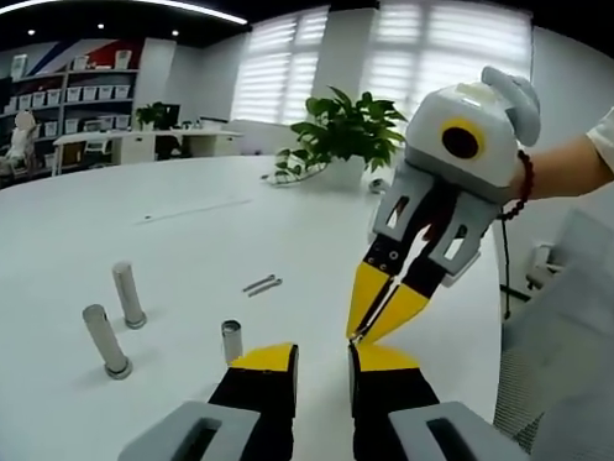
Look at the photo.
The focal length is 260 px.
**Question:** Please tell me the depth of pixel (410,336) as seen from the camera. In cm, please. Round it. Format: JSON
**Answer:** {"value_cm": 26}

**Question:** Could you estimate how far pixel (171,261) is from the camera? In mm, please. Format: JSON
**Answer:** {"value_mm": 325}

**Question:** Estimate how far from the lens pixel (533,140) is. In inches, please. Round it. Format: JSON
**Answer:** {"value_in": 4}

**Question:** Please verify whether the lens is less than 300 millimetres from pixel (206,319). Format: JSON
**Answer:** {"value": true}

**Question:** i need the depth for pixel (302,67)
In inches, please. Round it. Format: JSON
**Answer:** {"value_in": 118}

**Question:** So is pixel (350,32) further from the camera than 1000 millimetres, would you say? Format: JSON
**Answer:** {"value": true}

